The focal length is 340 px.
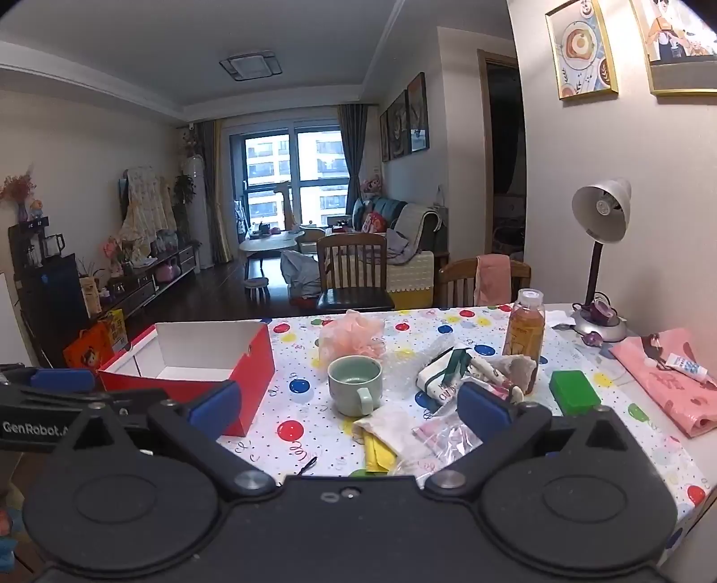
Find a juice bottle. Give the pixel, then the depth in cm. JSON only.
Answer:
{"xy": [524, 337], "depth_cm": 48.2}

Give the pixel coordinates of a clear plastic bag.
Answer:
(444,431)

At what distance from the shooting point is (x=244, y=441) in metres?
0.477

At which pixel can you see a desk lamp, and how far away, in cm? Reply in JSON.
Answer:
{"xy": [601, 211], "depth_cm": 54.9}

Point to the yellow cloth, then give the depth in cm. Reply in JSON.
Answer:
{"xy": [379, 449], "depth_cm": 43.5}

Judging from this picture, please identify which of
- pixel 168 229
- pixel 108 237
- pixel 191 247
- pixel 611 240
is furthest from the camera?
pixel 191 247

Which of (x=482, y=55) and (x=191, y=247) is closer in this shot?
(x=482, y=55)

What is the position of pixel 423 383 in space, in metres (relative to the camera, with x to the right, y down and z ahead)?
(0.122, 0.129, 0.550)

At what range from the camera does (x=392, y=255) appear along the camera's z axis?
7.171 ft

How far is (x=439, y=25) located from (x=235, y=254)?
441.1 cm

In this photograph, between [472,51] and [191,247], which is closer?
[472,51]

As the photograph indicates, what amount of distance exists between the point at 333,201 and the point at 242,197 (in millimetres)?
1481

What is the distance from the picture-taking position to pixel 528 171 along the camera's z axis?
1.183m

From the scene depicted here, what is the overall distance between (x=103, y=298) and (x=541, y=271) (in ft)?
10.618

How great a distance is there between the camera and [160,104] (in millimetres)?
3103

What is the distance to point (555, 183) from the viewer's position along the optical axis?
101.8cm

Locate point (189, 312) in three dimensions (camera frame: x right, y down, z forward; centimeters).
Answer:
(-164.4, 4.8, 311.6)

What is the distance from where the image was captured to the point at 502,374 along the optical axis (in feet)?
1.598

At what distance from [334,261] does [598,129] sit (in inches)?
68.14

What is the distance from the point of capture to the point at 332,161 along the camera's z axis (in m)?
4.927

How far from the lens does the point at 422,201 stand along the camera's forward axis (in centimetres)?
281.6
